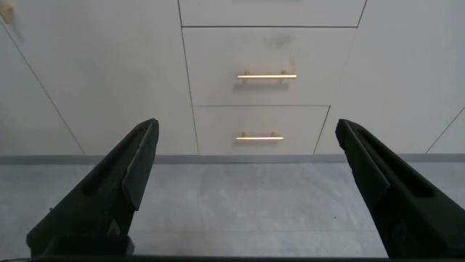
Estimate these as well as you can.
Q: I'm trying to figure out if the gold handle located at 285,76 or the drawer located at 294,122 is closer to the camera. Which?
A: gold handle
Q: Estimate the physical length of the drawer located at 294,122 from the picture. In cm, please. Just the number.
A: 39.8
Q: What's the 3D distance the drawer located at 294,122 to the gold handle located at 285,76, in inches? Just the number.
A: 7.4
